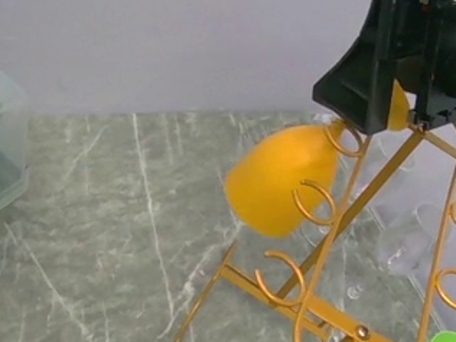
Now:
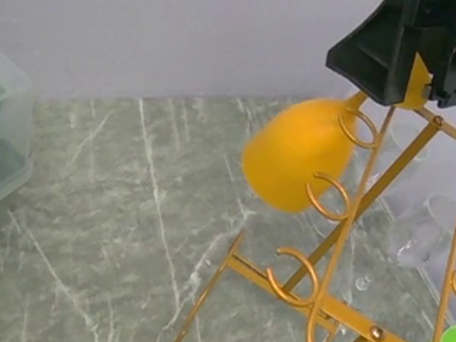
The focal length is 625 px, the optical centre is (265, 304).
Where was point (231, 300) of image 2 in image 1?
[225, 310]
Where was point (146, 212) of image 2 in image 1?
[140, 224]
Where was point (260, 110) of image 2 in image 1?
[252, 124]
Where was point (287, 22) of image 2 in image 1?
[277, 38]
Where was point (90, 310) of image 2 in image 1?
[85, 320]
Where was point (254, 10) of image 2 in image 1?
[244, 27]
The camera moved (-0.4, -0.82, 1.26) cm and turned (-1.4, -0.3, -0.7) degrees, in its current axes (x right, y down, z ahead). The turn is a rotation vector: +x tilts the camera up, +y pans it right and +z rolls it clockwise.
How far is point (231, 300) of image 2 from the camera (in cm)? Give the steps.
Match in image 1: (225, 310)
Lens distortion: small
With the camera's turn undone = (225, 310) rotated by (1.4, 0.3, 0.7) degrees = (228, 294)
Parallax in y = 294 - 300 = -6 px, too small to triangulate
Estimated depth ≈ 73.8 cm
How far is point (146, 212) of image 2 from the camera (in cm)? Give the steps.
Match in image 1: (140, 224)
Lens distortion: small
With the camera's turn undone = (140, 224) rotated by (1.4, 0.3, 0.7) degrees = (144, 207)
Parallax in y = 207 - 212 = -5 px, too small to triangulate
Estimated depth ≈ 74.1 cm
